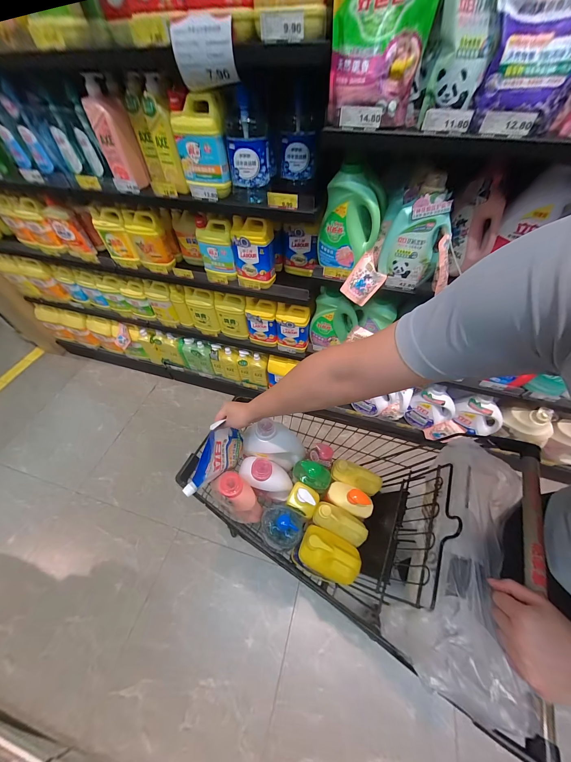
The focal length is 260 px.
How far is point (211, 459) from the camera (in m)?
0.678
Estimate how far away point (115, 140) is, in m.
0.818
